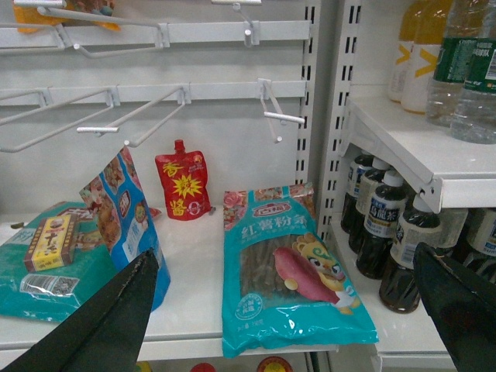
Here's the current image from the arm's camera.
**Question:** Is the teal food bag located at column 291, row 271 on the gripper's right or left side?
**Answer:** right

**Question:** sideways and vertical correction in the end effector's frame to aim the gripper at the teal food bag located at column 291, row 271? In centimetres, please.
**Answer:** right 4.9, down 27.0

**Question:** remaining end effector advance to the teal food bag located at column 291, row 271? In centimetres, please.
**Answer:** 26.8

